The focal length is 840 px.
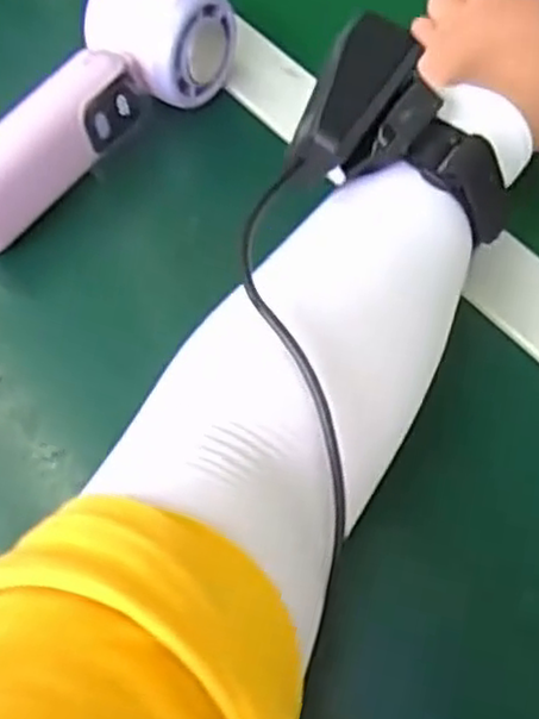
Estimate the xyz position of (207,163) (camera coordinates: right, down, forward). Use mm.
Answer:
(-33, -105, 456)

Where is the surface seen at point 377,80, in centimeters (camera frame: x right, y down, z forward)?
(4.0, -10.3, 31.5)

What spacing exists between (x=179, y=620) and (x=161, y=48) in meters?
0.293

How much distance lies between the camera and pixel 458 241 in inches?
12.79

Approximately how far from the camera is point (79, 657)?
0.590 ft

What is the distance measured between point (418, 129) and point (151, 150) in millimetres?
166

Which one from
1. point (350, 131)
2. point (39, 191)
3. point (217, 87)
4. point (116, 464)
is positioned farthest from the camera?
point (217, 87)

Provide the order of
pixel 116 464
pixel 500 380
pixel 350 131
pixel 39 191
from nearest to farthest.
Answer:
pixel 116 464 < pixel 350 131 < pixel 500 380 < pixel 39 191

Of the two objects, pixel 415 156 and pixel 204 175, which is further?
pixel 204 175

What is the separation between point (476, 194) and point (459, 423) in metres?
0.089

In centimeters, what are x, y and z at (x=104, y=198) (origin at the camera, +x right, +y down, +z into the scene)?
(-8.3, -8.0, 42.7)

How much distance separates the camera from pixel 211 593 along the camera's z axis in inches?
8.09

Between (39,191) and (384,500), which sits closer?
(384,500)

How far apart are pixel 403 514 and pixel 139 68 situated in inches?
9.66

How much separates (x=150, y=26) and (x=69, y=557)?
0.922ft

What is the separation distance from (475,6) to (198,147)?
0.504 ft

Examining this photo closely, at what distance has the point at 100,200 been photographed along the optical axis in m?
0.426

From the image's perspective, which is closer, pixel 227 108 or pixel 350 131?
pixel 350 131

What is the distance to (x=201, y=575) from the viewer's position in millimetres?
207

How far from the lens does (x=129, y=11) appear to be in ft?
1.332

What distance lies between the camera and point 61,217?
0.416 meters

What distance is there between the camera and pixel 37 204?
39.3 cm

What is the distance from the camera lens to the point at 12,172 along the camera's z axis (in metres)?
0.368
